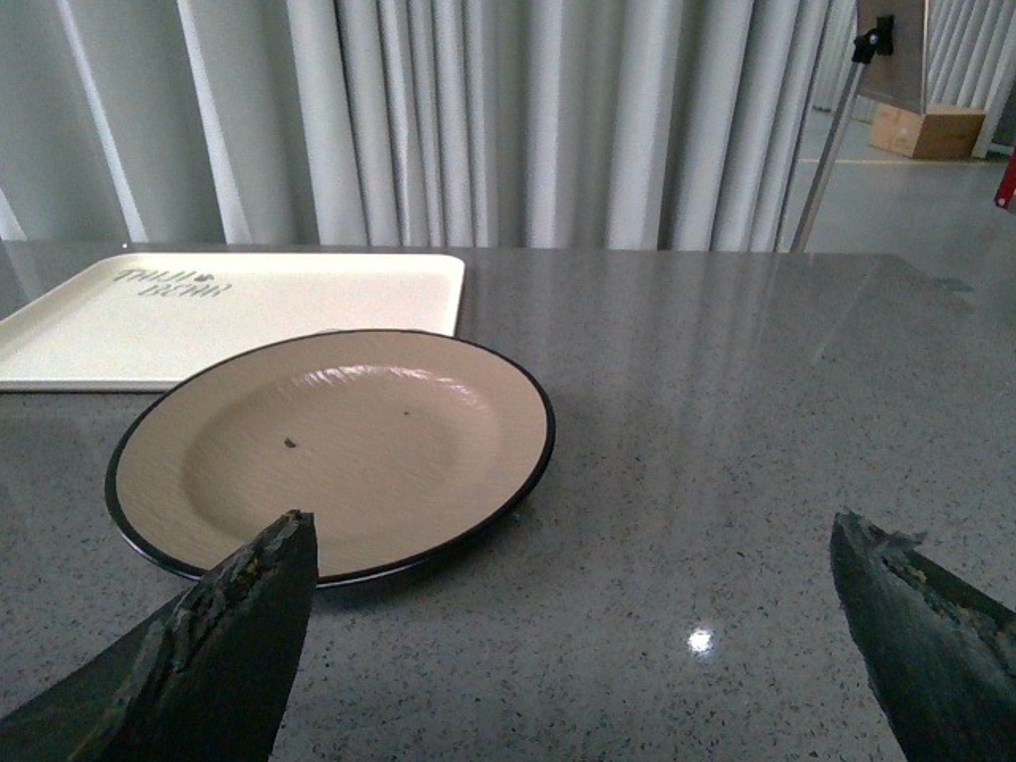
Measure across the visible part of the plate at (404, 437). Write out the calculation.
True size: about 20.9 cm
Opposite edges: (113, 457), (548, 457)
Size in pixels = 548 - 113 = 435 px
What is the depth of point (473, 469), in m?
0.337
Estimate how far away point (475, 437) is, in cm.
35.9
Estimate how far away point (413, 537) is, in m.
0.280
